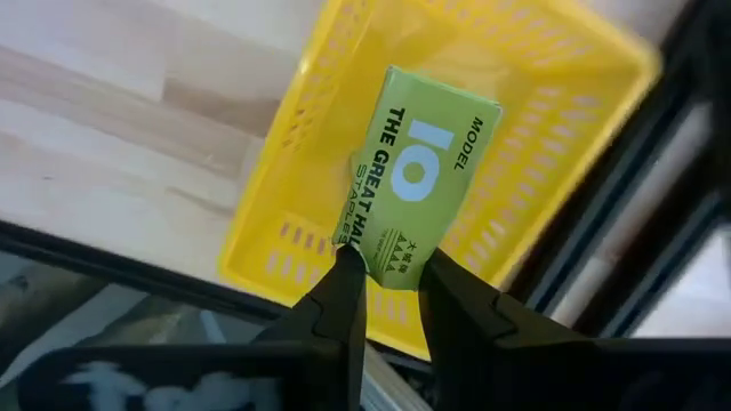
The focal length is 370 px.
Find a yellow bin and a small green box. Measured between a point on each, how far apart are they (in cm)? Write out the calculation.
Yellow bin: at (511, 53), depth ≈ 18.2 cm
Small green box: at (432, 121), depth ≈ 8.4 cm
Gap in the image plane ≈ 8.0 cm
Depth gap = 18.2 - 8.4 = 9.8 cm
Straight-line distance = √(gap in the image plane² + depth gap²) = √(8.0² + 9.8²) = 12.7 cm
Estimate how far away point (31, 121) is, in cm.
20.1
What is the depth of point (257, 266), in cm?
18.3
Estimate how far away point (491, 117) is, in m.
0.082
